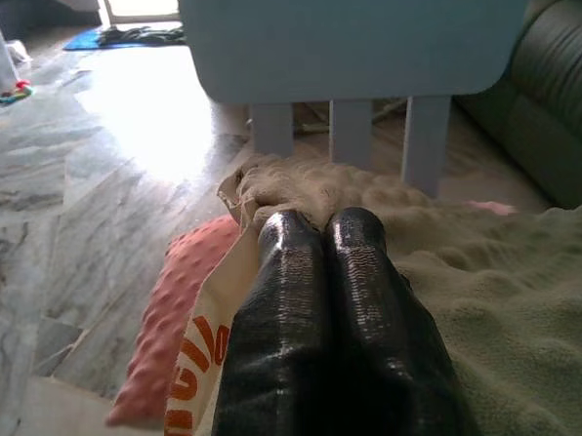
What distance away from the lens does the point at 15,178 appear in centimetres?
115.6

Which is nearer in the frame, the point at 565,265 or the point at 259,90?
the point at 565,265

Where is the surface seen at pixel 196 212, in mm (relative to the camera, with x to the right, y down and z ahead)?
(-240, -15, 1021)

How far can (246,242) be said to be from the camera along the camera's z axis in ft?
0.378

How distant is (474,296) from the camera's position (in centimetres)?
9.9

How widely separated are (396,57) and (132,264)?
2.360 feet

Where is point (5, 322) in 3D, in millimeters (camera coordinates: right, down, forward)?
(-564, 206, 792)

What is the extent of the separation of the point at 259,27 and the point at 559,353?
38.2 centimetres

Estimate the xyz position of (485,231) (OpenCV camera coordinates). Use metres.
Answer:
(0.077, 0.005, 0.157)

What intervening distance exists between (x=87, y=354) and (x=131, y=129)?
2.846ft

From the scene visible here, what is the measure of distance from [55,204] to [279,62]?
2.979ft

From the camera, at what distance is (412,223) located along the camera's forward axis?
130 mm

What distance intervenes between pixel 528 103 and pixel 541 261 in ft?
3.262

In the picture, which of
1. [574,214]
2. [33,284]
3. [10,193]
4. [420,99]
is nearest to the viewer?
[574,214]

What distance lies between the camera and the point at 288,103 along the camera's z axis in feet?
1.416

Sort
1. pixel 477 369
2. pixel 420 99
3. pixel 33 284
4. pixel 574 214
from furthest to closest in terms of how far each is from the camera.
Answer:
pixel 33 284
pixel 420 99
pixel 574 214
pixel 477 369

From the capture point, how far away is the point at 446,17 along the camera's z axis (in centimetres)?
40.1

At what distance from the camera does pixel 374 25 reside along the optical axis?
39.7 centimetres

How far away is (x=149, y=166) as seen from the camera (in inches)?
46.91

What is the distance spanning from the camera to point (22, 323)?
0.790 m

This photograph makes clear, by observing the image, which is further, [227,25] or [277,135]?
[277,135]

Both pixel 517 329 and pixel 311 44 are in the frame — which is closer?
pixel 517 329

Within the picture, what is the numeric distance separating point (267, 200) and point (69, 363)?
0.768m
